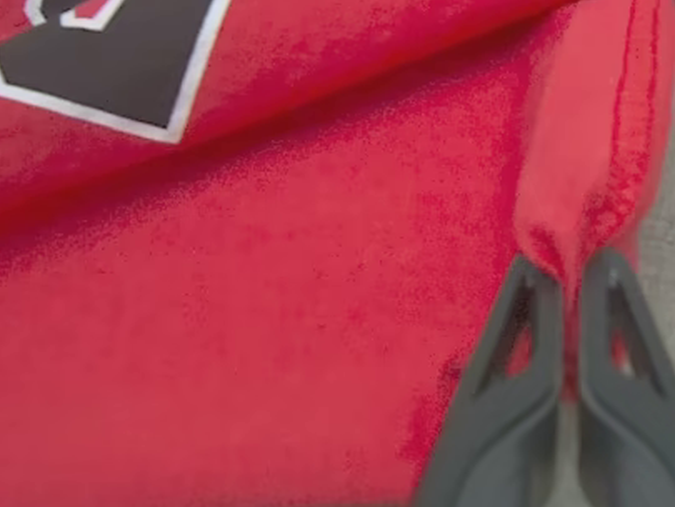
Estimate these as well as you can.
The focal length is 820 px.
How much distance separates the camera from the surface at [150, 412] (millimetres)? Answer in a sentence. From where the picture was taken, the surface at [150, 412] is about 139 millimeters away.
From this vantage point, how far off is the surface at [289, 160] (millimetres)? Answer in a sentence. In camera coordinates, the surface at [289, 160] has a depth of 166 millimeters.
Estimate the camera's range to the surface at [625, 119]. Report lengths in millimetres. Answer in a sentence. The camera is separated from the surface at [625, 119] by 132 millimeters.
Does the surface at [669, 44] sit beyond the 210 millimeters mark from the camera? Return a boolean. False
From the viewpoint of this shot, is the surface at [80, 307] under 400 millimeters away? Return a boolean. True
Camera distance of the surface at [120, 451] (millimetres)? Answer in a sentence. The distance from the camera to the surface at [120, 451] is 136 millimeters.
